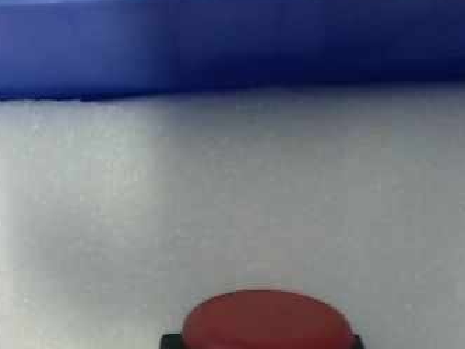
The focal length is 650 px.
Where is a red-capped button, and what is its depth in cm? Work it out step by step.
Pixel: (270, 332)
Endpoints: (181, 334), (353, 344)
Apparent span = sqrt((353 - 181)^2 + (344 - 334)^2) = 172 px
Real span ≈ 3.5 cm
Distance = focal length * real span / apparent span = 650 * 3.5 / 172 = 13.2 cm
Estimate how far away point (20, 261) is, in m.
0.164
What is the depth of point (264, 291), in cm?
14.6
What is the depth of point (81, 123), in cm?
16.1
